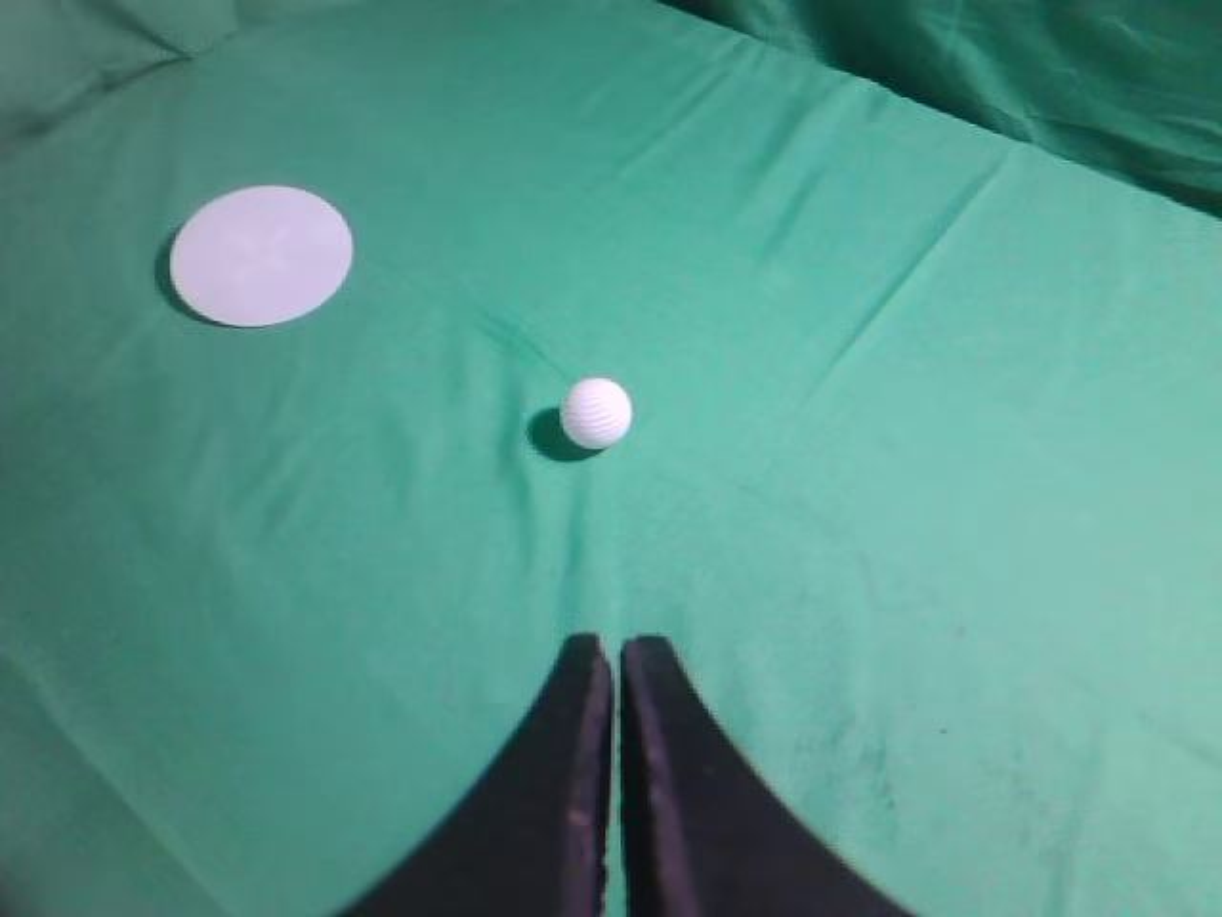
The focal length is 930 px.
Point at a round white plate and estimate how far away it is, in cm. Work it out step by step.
Position in the image: (260, 256)
Edge pixels: (170, 255), (352, 255)
Size in the image = 352 - 170 = 182 px
True size ≈ 12.7 cm
Distance from the camera = focal length · true size / size in the image = 930 · 12.7 / 182 = 64.9 cm
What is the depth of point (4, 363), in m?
0.632
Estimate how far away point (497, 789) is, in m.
0.080
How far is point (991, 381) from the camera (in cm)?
56.9
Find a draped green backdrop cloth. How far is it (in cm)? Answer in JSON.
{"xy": [909, 495], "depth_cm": 52.7}
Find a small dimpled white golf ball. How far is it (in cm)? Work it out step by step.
Position in the image: (596, 411)
Edge pixels: (562, 413), (631, 413)
Size in the image = 631 - 562 = 69 px
True size ≈ 3.9 cm
Distance from the camera = focal length · true size / size in the image = 930 · 3.9 / 69 = 52.6 cm
